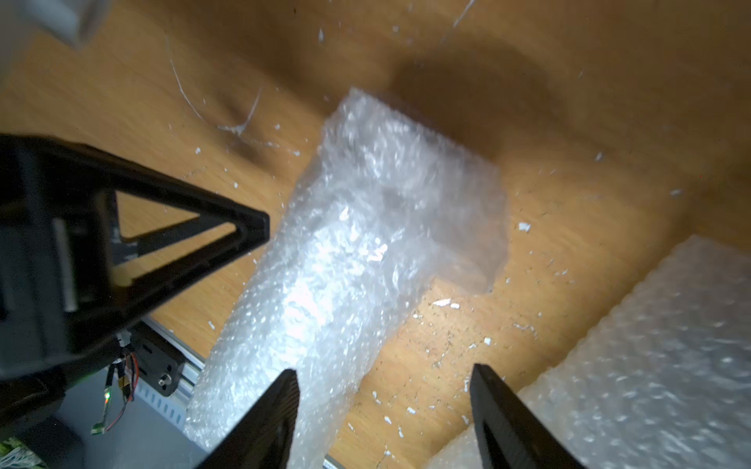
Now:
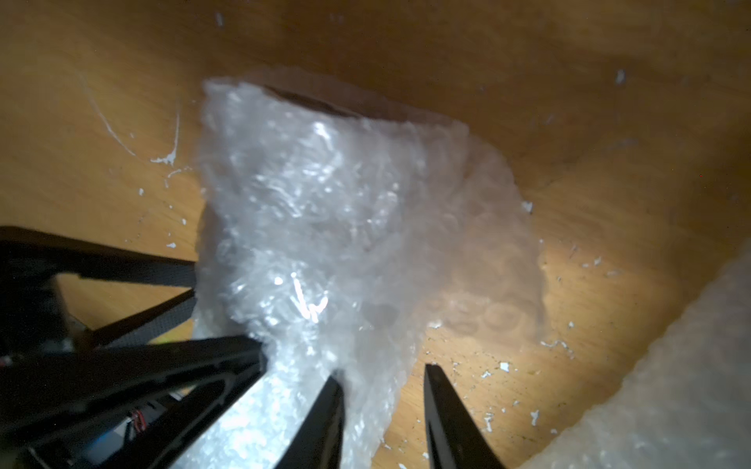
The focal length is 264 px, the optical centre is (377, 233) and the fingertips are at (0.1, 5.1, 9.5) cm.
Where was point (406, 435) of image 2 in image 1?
[396, 392]
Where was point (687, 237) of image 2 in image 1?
[620, 265]
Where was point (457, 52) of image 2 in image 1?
[502, 112]
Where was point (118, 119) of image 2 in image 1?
[194, 85]
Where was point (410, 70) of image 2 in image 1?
[465, 115]
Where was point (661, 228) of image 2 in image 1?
[606, 256]
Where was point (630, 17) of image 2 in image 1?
[610, 122]
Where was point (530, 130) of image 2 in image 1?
[537, 176]
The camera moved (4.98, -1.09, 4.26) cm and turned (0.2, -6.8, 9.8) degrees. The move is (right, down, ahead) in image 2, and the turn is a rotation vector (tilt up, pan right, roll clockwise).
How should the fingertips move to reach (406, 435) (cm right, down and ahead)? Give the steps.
In image 1: (396, 392)
Lens distortion: small
Without the rotation = (396, 392) rotated by (-0.2, 6.8, -9.8) degrees = (456, 388)
Parallax in x = 456 − 406 = 50 px
Pixels from centre = 456 − 377 = 79 px
Depth = (focal length × move right − pixels from centre × move ahead) ÷ parallax = (264 × 4.98 − 79 × 4.26) ÷ 50 = (1314.72 − 336.54) ÷ 50 = 978.18 ÷ 50 = 19.6 cm
Right of the camera ≈ 2.1 cm
Down from the camera ≈ 14.1 cm
From the fingertips = (right, down, depth) − fingertips = (2.1, 14.1, 19.6) − (0.1, 5.1, 9.5) = (2.0, 9.0, 10.1) cm
Between the fingers? no
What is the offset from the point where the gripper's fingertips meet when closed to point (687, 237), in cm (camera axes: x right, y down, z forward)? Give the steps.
In image 1: (620, 265)
Lens distortion: small, but non-square pixels can throw off triangulation
Estimated depth ≈ 11.1 cm
Right of the camera = (x − centre x) × depth ÷ focal length = (687 − 377) × 11.1 ÷ 264 = 13.0 cm
Down from the camera = (y − centre y) × depth ÷ focal length = (237 − 233) × 11.1 ÷ 264 = 0.2 cm
From the fingertips = (right, down, depth) − fingertips = (13.0, 0.2, 11.1) − (0.1, 5.1, 9.5) = (12.9, -4.9, 1.6) cm
Between the fingers? no
